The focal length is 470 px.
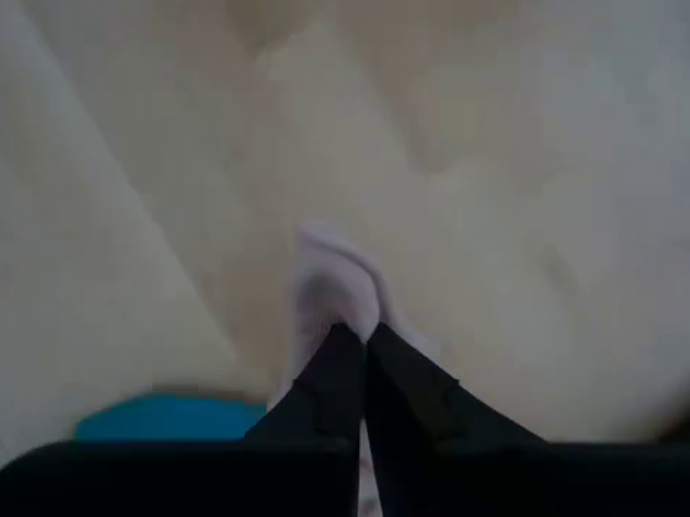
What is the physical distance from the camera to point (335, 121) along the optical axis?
9.55 inches

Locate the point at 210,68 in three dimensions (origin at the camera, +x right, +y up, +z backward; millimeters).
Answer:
(-68, 96, -231)

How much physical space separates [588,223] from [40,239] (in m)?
0.29

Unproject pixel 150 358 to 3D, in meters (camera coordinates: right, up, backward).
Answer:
(-0.098, -0.050, -0.228)

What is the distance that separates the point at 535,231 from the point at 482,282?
4.1cm

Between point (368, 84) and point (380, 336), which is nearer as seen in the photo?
point (380, 336)

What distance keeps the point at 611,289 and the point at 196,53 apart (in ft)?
0.85

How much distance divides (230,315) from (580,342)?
0.639 feet

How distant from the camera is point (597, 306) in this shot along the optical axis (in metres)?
0.27

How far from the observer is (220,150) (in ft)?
0.76

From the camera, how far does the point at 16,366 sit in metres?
0.22

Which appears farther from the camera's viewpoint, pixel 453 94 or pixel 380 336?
pixel 453 94

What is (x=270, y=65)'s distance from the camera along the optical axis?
0.774ft

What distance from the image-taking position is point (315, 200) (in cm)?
24.1

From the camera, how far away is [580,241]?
0.27 metres

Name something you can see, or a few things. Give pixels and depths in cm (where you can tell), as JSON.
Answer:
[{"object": "pale pink sock", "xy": [335, 286]}, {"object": "teal sock", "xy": [170, 417], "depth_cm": 22.9}]

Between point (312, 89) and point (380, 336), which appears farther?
point (312, 89)

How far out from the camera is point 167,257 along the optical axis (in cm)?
22.8
